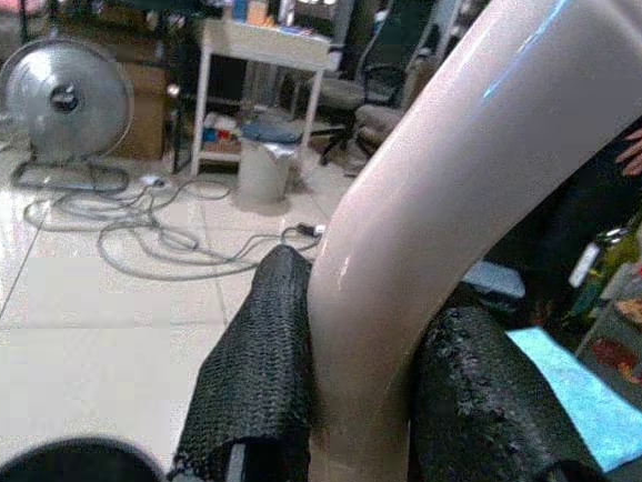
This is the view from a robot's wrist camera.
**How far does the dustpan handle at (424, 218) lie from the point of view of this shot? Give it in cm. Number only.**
6.4

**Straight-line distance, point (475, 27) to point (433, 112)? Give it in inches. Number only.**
0.6

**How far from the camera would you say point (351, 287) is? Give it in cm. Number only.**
6.8

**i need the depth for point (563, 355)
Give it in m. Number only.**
0.718

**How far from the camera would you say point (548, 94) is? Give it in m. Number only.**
0.060

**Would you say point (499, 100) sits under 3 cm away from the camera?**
no

